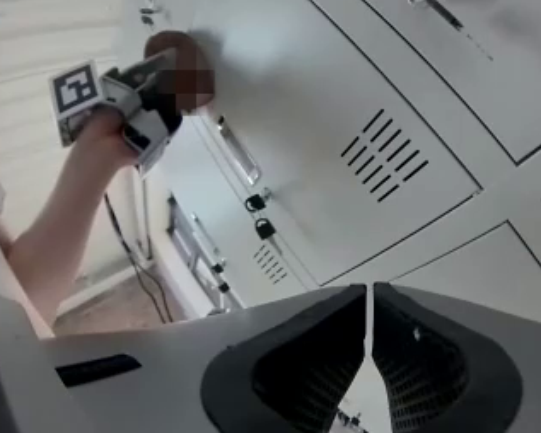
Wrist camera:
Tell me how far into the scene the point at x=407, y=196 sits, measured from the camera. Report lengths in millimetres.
180 mm
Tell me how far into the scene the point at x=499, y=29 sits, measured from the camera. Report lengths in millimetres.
80 mm
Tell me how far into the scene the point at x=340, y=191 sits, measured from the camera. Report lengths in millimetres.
235 mm
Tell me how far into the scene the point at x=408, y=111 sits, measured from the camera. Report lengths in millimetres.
149 mm
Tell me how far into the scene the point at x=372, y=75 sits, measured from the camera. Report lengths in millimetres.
159 mm
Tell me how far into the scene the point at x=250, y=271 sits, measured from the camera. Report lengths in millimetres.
501 mm
